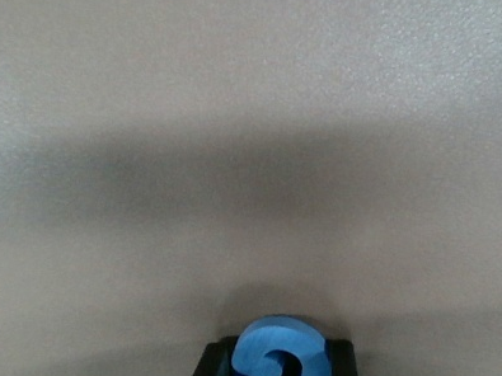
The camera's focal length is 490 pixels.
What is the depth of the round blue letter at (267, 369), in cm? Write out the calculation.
Physical size ≈ 3.0 cm
Endpoints: (231, 369), (331, 369)
Apparent size = 331 - 231 = 100 px
Distance = focal length * physical size / apparent size = 490 * 3.0 / 100 = 14.7 cm
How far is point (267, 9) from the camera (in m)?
0.137
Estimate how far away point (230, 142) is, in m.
0.144
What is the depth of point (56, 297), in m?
0.156
